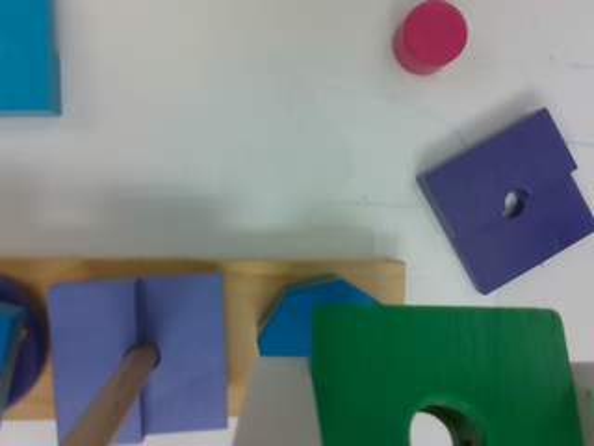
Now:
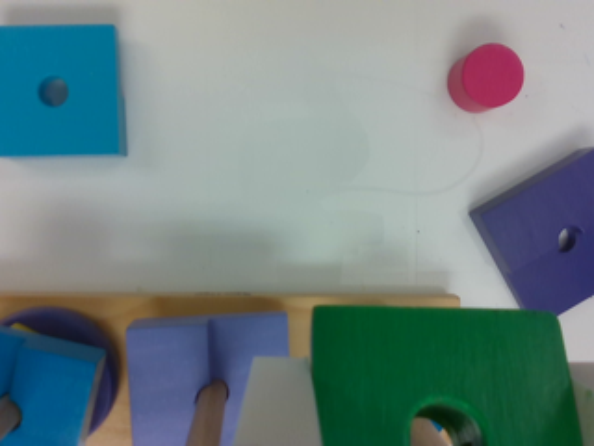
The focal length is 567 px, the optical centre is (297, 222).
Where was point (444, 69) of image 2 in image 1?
[390, 30]
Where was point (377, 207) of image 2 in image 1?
[322, 171]
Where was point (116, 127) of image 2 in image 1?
[46, 82]
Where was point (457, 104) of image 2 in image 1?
[402, 66]
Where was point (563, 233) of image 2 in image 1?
[510, 196]
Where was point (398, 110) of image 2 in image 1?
[343, 71]
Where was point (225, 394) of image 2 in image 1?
[155, 359]
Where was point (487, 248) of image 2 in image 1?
[434, 213]
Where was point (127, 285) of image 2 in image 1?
[60, 250]
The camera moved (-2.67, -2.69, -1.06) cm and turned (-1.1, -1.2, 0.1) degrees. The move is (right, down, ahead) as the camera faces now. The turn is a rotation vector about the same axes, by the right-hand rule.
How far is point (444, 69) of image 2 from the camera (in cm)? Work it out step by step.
In image 1: (390, 30)
Lens distortion: small
Corrected for the turn = (390, 30) rotated by (1.1, 1.2, -0.1) degrees = (403, 17)
Parallax in y = 17 - 69 = -52 px
Pixels from centre = 17 - 222 = -205 px
Depth = (focal length * move down - pixels from centre * move ahead) / parallax = (567 * (-2.69) - (-205) * (-1.06)) / (-52) = (-1525.23 - 217.3) / (-52) = -1742.53 / (-52) = 33.5 cm
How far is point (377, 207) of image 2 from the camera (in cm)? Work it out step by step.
In image 1: (322, 171)
Lens distortion: small
Corrected for the turn = (322, 171) rotated by (1.1, 1.2, -0.1) degrees = (334, 160)
Parallax in y = 160 - 207 = -47 px
Pixels from centre = 160 - 222 = -62 px
Depth = (focal length * move down - pixels from centre * move ahead) / parallax = (567 * (-2.69) - (-62) * (-1.06)) / (-47) = (-1525.23 - 65.72) / (-47) = -1590.95 / (-47) = 33.9 cm
